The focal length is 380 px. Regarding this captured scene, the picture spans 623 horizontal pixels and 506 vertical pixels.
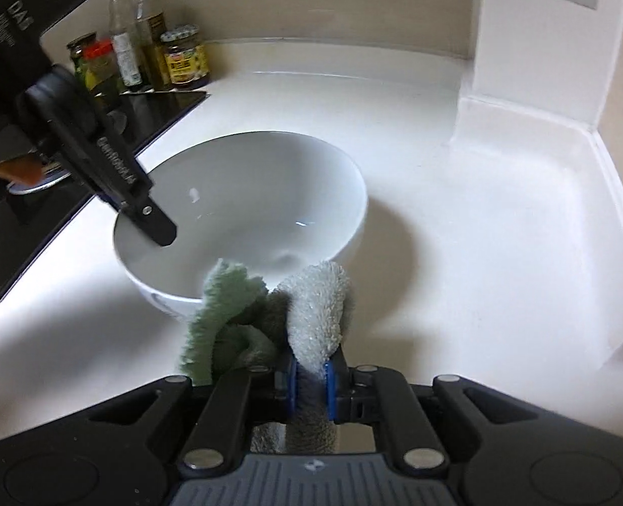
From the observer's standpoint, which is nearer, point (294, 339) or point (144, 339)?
point (294, 339)

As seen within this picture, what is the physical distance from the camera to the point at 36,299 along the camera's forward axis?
0.304 m

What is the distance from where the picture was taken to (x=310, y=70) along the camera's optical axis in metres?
0.526

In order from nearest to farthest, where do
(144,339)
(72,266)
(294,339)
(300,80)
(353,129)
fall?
(294,339) → (144,339) → (72,266) → (353,129) → (300,80)

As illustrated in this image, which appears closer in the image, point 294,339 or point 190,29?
point 294,339

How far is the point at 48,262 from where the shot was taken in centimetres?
33.6

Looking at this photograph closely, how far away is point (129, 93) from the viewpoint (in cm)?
59.6

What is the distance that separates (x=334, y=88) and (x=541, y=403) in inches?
19.48

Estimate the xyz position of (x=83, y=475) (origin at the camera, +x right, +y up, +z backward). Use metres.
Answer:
(-0.037, -0.035, -0.045)

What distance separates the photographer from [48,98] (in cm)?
13.3

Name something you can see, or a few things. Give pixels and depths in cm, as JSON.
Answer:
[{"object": "desk", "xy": [501, 216], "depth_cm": 32.9}]

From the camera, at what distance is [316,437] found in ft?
0.363

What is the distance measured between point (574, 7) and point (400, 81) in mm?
287

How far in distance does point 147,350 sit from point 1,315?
0.670 ft

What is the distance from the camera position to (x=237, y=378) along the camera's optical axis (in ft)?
0.294

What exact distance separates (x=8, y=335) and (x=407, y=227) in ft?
1.317

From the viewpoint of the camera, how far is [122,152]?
0.172 metres

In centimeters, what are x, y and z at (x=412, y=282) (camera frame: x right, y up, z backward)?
(7.9, -2.3, -28.7)
